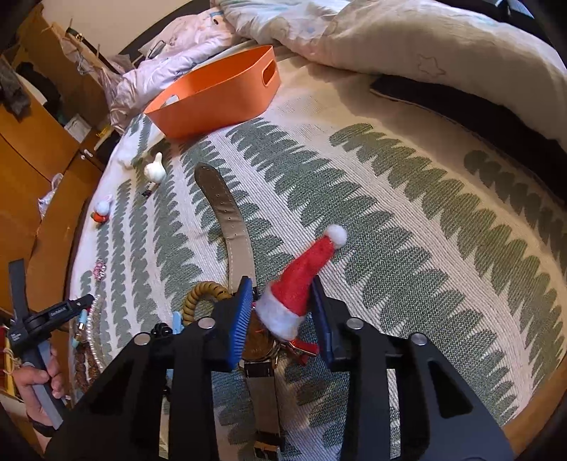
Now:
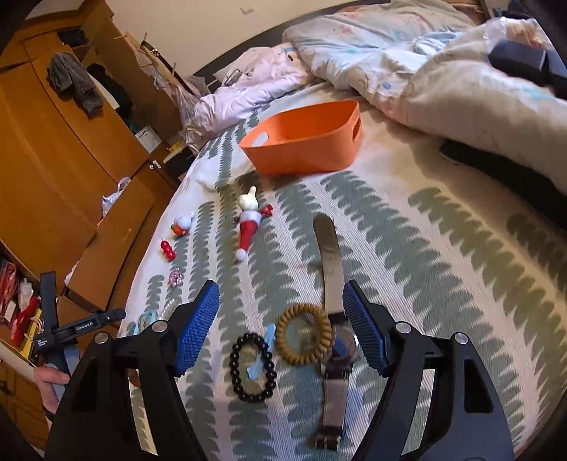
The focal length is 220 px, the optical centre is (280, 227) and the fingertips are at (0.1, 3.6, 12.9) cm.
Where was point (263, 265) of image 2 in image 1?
[165, 240]
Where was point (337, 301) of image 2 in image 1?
[244, 275]
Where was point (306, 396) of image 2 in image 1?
[231, 396]
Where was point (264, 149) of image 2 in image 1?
[167, 109]
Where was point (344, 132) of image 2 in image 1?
[252, 75]
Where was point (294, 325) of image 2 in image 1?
[200, 310]
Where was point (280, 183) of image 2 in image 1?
[188, 145]
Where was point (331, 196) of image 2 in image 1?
[236, 148]
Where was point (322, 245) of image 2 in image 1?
[215, 205]
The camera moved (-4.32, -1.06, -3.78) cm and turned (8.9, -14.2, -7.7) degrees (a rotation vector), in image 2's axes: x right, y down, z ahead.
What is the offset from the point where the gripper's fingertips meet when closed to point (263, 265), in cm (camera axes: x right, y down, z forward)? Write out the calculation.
Match in image 1: (165, 240)
Lens distortion: too large to triangulate
Estimated depth ≈ 24.3 cm
Right of the camera = (x − centre x) × depth / focal length = (263 − 280) × 24.3 / 220 = -1.9 cm
Down from the camera = (y − centre y) × depth / focal length = (265 − 227) × 24.3 / 220 = 4.2 cm
From the fingertips = (right, down, depth) − fingertips = (-1.9, 4.2, 24.3) − (0.1, 3.6, 12.9) = (-2.0, 0.6, 11.4) cm
Between the fingers? no
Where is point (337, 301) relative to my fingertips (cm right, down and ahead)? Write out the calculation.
Match in image 1: (244, 275)
Lens distortion: too large to triangulate
Estimated depth ≈ 17.3 cm
Right of the camera ≈ 4.8 cm
Down from the camera ≈ 6.2 cm
From the fingertips = (right, down, depth) − fingertips = (4.8, 6.2, 17.3) − (0.1, 3.6, 12.9) = (4.7, 2.6, 4.4) cm
Between the fingers? no
